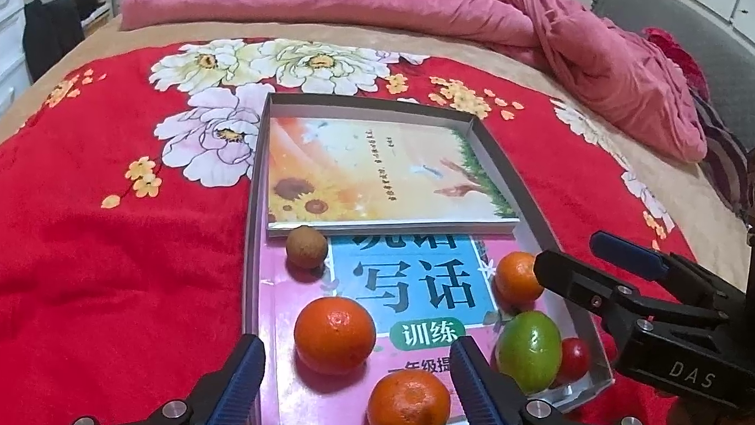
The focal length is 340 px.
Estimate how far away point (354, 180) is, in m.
0.26
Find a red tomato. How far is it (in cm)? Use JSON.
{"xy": [574, 357], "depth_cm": 17.9}
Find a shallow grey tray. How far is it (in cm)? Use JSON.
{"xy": [251, 261], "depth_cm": 19.3}
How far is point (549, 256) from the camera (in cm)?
14.5
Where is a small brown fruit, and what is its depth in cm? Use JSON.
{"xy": [306, 246], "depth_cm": 20.2}
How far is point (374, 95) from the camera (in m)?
0.36
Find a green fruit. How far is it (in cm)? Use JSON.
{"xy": [528, 350], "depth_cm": 17.2}
